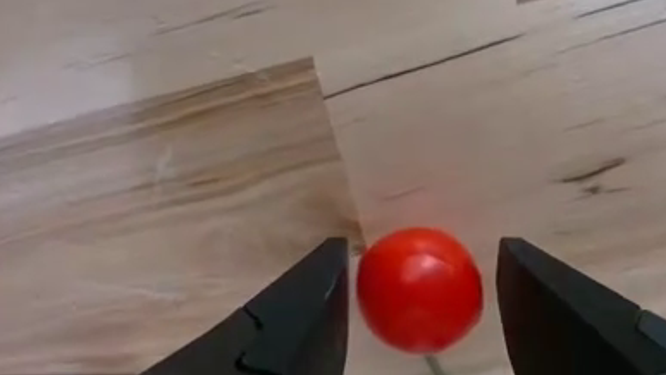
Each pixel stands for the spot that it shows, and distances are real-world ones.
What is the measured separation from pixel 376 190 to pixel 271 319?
0.050m

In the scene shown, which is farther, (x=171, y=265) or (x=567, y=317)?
(x=171, y=265)

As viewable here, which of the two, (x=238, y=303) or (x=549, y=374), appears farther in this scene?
(x=238, y=303)

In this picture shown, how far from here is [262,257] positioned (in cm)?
12.5

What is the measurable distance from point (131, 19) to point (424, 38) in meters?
0.057

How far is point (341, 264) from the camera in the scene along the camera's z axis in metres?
0.094

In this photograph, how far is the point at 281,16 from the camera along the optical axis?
10.7 cm

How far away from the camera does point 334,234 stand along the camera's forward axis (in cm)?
12.0

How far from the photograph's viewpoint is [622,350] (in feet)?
0.203

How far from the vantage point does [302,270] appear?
8.9 centimetres

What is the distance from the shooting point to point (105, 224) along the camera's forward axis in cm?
12.5

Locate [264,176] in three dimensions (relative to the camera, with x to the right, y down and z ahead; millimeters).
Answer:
(-14, -2, 117)

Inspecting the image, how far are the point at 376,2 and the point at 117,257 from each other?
79 mm

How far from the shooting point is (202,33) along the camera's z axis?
0.109m

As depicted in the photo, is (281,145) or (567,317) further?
(281,145)

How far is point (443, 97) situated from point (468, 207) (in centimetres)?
2.4

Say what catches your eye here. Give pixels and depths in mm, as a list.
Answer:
- small red produce ball [419, 291]: 106 mm

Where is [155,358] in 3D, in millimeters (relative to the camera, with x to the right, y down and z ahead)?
(-42, 41, 137)
